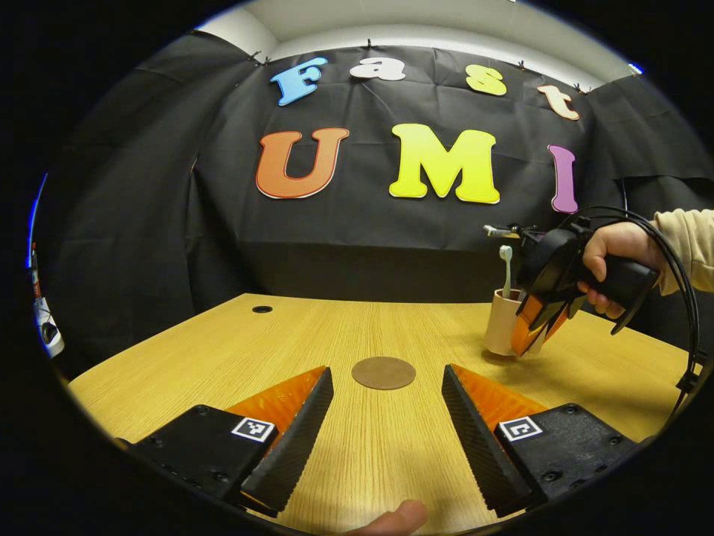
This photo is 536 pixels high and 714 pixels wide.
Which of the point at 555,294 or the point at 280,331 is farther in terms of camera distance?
the point at 280,331

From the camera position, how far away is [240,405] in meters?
0.09

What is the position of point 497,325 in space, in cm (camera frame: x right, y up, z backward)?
(20.1, -9.5, -29.0)

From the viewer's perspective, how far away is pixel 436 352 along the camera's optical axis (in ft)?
1.15

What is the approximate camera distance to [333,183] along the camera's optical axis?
645 mm

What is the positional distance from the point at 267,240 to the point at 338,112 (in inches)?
20.92

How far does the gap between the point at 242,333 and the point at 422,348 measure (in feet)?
1.09

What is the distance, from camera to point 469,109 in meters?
0.59

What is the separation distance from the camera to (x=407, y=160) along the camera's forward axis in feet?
2.05

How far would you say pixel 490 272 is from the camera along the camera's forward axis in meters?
0.63

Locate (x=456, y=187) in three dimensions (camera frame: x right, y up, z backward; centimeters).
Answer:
(28.3, 27.3, -61.6)

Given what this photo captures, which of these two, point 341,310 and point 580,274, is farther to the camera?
point 341,310

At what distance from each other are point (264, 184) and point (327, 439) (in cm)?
71.8

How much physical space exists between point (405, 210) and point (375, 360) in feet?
1.54

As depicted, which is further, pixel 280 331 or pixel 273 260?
pixel 273 260

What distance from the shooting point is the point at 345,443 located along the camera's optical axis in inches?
6.39

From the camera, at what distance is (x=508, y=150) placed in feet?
1.92

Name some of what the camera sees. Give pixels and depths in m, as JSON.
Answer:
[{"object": "desk", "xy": [230, 342], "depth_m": 0.358}, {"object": "round coaster", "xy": [384, 372], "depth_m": 0.296}, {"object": "cup", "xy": [500, 322], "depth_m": 0.286}]
